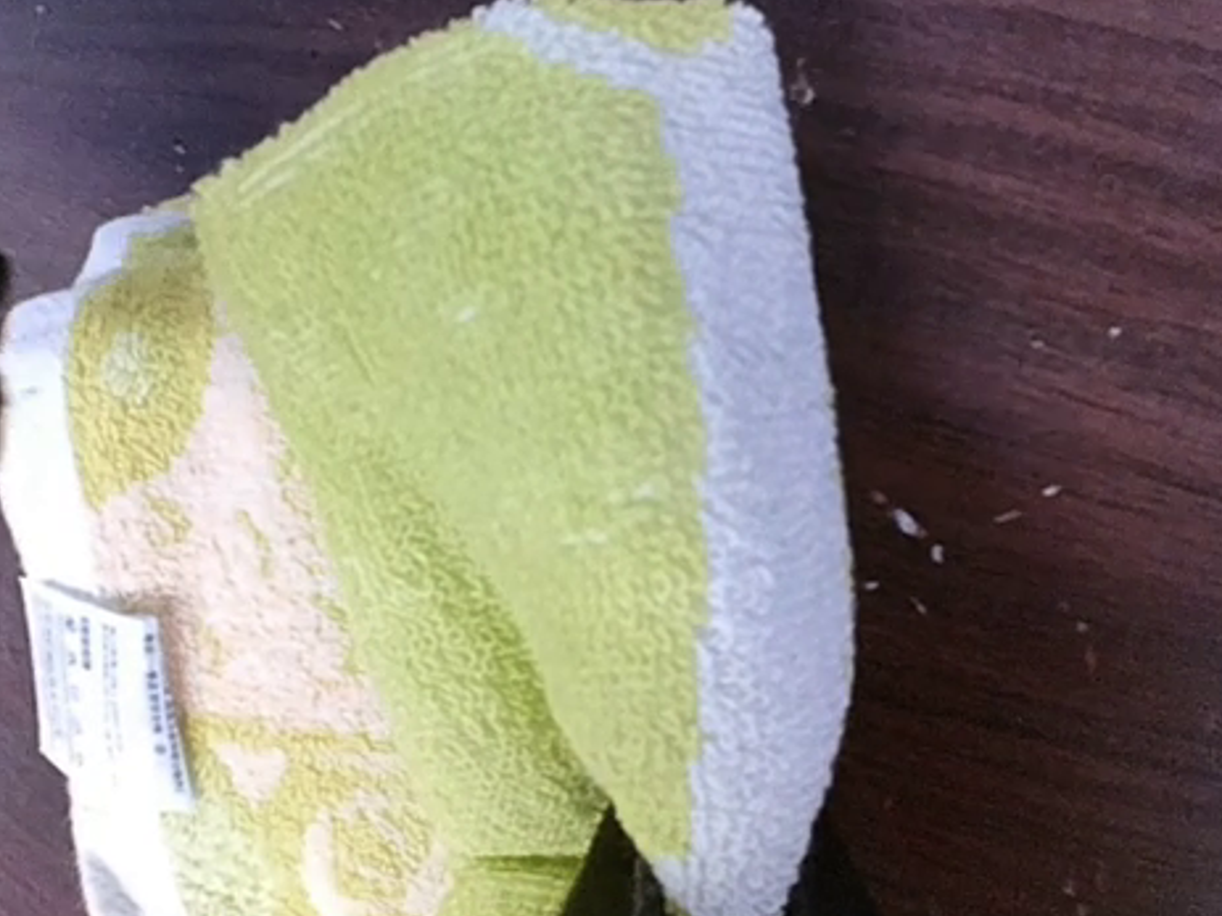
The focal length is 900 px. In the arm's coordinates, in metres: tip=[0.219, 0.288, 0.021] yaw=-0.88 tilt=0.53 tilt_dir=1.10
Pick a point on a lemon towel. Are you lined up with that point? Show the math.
Lemon towel: at (436, 415)
Where the gripper would land: (740, 778)
Error right in the picture ≈ -0.021 m
Error up in the picture ≈ 0.047 m
Picture right, in the arm's axes = (cos(yaw), sin(yaw)) = (cos(-0.88), sin(-0.88)) = (0.637, -0.771)
Picture up, in the arm's axes = (-sin(yaw), cos(yaw)) = (0.771, 0.637)
Move = error right × picture right + error up × picture up = -0.021 × (0.637, -0.771) + 0.047 × (0.771, 0.637) = (0.023, 0.046) m
New position = tip + move = (0.219, 0.288) + (0.023, 0.046) = (0.242, 0.334) m
Distance to move = √(0.023² + 0.046²) = 0.051 m
Lined up (within 0.02 m)? 0.051 ≥ 0.02, so no
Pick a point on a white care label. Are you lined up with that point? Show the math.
White care label: at (101, 685)
Where the gripper would land: (740, 778)
Error right in the picture ≈ -0.091 m
Error up in the picture ≈ 0.006 m
Picture right, in the arm's axes = (cos(yaw), sin(yaw)) = (cos(-0.88), sin(-0.88)) = (0.637, -0.771)
Picture up, in the arm's axes = (-sin(yaw), cos(yaw)) = (0.771, 0.637)
Move = error right × picture right + error up × picture up = -0.091 × (0.637, -0.771) + 0.006 × (0.771, 0.637) = (-0.053, 0.074) m
New position = tip + move = (0.219, 0.288) + (-0.053, 0.074) = (0.166, 0.362) m
Distance to move = √((-0.053)² + 0.074²) = 0.091 m
Lined up (within 0.02 m)? 0.091 ≥ 0.02, so no
